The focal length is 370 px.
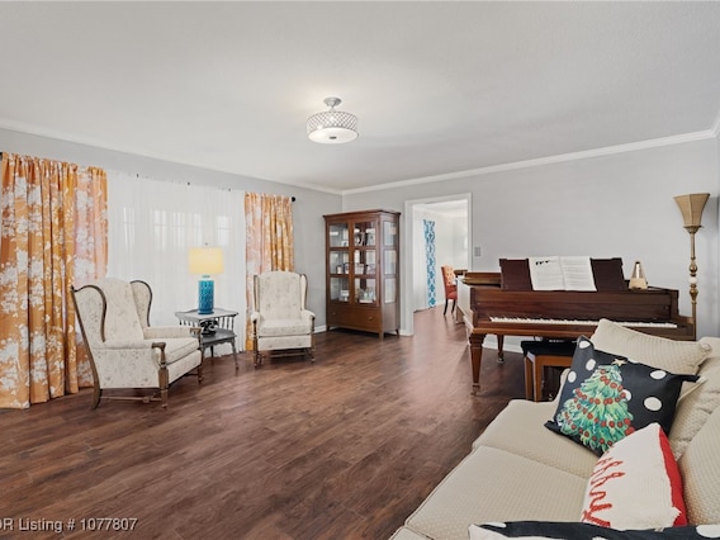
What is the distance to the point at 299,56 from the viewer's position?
2.16 metres

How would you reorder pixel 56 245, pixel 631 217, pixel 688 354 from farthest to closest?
pixel 631 217, pixel 56 245, pixel 688 354

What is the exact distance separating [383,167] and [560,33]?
291cm

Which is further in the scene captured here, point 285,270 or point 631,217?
point 285,270

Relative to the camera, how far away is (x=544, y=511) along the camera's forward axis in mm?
1132

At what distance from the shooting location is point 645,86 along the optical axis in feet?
8.83

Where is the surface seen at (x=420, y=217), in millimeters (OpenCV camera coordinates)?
(1313, -1164, 8292)

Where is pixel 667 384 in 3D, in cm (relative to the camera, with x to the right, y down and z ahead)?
(108, 40, 136)

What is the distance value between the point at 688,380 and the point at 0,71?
3897 millimetres

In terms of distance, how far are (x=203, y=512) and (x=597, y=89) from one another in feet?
11.7

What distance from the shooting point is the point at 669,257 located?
3.92 meters

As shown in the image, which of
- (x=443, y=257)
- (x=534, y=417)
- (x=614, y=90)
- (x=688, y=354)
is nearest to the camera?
(x=688, y=354)

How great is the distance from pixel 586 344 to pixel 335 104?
2.27 m

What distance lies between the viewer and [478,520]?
1077 mm

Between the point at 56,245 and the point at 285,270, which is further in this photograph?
the point at 285,270

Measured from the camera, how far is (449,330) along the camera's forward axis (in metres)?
6.21

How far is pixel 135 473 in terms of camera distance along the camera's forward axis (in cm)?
205

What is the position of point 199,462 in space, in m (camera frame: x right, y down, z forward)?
(-0.96, 1.14, 2.18)

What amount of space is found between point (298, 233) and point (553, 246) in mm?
3471

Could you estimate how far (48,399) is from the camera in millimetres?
3134

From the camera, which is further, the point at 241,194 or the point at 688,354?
the point at 241,194

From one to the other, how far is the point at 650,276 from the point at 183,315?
498 centimetres

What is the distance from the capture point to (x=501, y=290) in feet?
10.5
